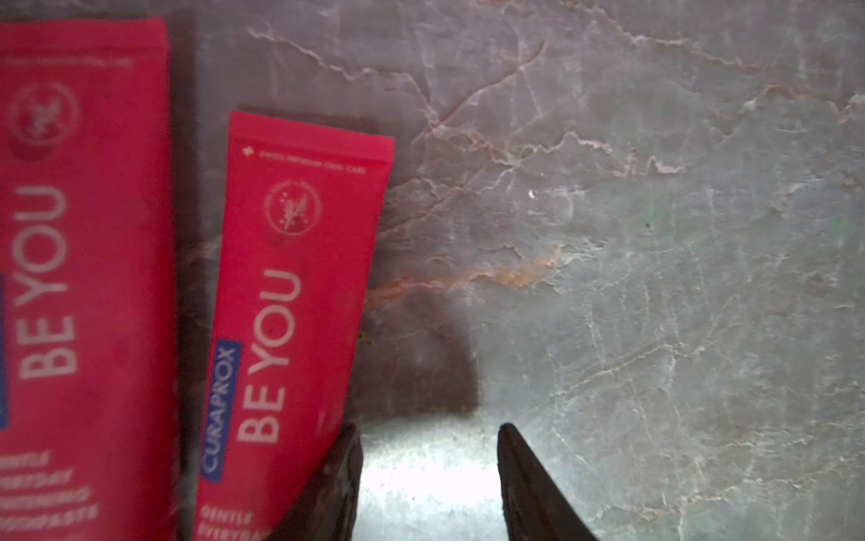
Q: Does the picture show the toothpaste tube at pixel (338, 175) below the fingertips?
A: no
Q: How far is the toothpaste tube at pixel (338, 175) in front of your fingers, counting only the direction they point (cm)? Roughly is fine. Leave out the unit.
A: 2
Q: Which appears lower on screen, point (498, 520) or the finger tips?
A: point (498, 520)
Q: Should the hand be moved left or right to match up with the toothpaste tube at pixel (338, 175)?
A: left
